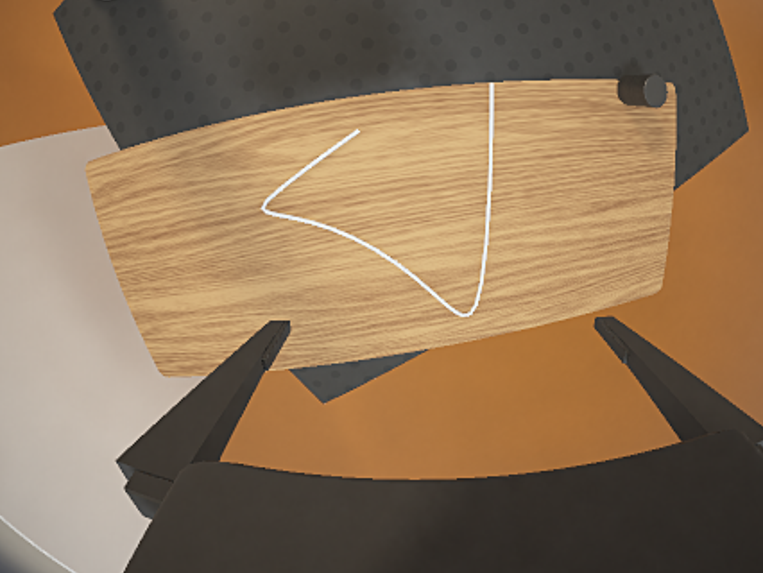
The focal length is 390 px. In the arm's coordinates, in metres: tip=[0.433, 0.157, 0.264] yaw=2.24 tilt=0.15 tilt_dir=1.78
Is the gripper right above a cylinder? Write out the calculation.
Cylinder: pixel (642, 90)
Spot straight below the gripper: (390, 179)
Offset right in the image ≈ 0.241 m
Offset up in the image ≈ 0.099 m
Image right, in the arm's axes = (cos(yaw), sin(yaw)) = (cos(2.24), sin(2.24)) = (-0.620, 0.784)
Image up, in the arm's axes = (-sin(yaw), cos(yaw)) = (-0.784, -0.620)
Move = offset right × image right + offset up × image up = 0.241 × (-0.620, 0.784) + 0.099 × (-0.784, -0.620) = (-0.227, 0.128) m
Goal = tip + move = (0.433, 0.157) + (-0.227, 0.128) = (0.206, 0.285) m
Distance to move = √((-0.227)² + 0.128²) = 0.261 m
Lined up (within 0.02 m)? 0.261 ≥ 0.02, so no
